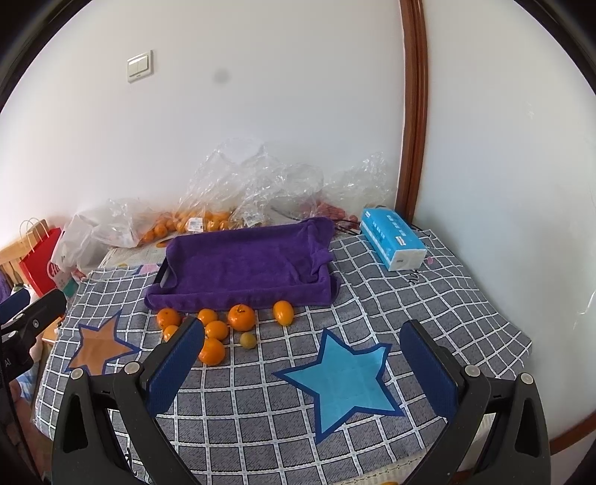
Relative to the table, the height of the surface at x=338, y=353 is 0 centimetres.
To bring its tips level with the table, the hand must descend 18 centimetres.
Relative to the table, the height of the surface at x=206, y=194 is 8 centimetres.
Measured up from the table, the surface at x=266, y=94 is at 32 centimetres.
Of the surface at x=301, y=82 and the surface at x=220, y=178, the surface at x=301, y=82 is higher.
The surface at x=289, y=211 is 4 centimetres above the table.
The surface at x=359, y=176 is 10 centimetres above the table.
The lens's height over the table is 29 centimetres.
